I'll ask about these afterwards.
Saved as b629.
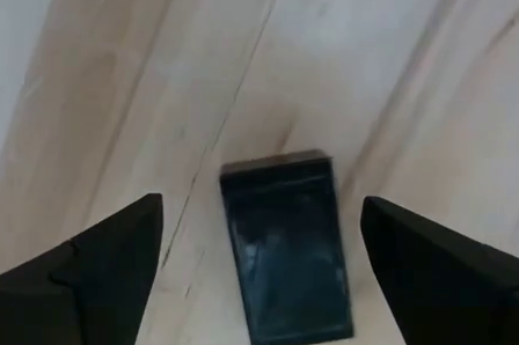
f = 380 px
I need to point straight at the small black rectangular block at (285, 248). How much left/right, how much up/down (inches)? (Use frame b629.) Right 0.3 in; down 0.6 in.
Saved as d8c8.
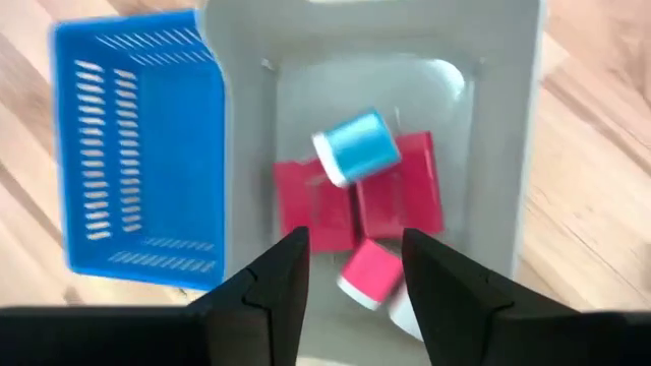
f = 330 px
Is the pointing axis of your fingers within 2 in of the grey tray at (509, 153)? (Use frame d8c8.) No.
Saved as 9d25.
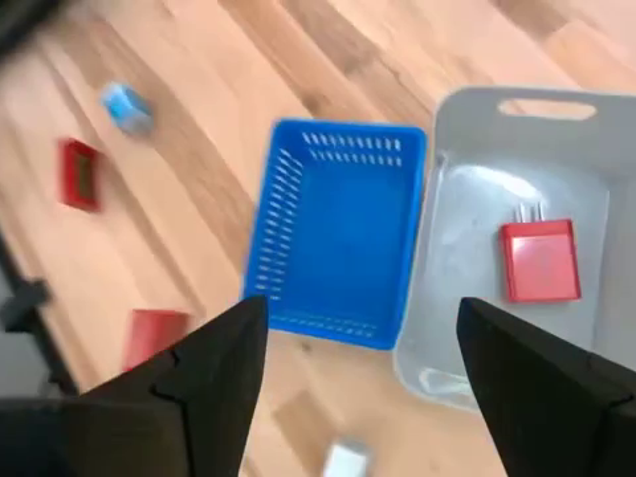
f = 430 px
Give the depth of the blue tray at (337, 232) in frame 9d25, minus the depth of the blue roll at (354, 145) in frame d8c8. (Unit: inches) 7.9 in.
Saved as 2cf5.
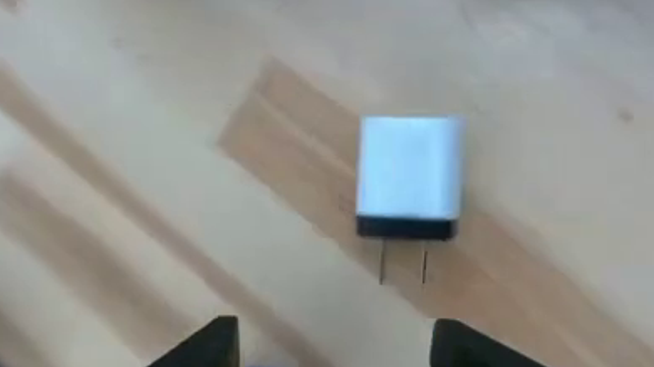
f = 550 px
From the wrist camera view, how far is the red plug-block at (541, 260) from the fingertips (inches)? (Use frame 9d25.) ~9.1 in.
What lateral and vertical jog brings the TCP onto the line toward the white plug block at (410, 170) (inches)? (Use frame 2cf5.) Right 0.9 in; up 0.9 in.
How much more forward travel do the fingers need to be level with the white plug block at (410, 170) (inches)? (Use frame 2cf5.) ~2.0 in.
